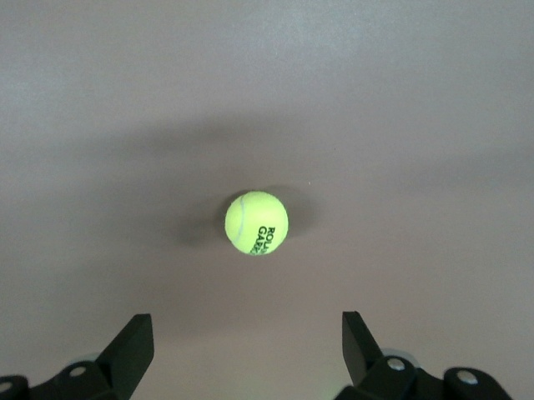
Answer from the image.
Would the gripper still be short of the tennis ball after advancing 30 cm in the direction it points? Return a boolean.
False
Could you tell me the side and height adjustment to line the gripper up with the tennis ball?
Right by 0.0 cm, up by 2.0 cm.
